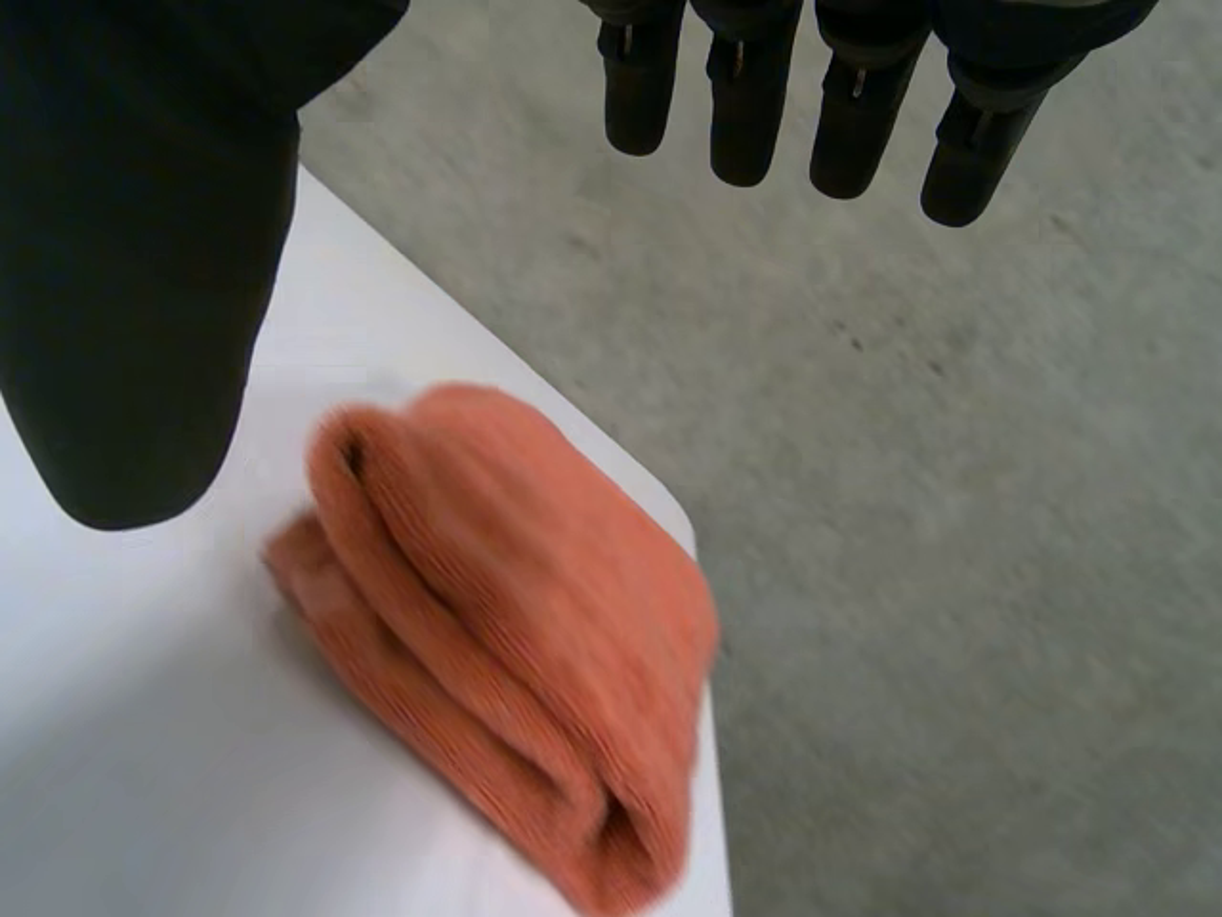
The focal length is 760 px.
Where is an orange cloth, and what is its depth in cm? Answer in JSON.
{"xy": [514, 652], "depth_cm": 24.1}
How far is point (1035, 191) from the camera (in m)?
0.589
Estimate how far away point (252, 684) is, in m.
0.236
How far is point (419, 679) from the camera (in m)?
0.244
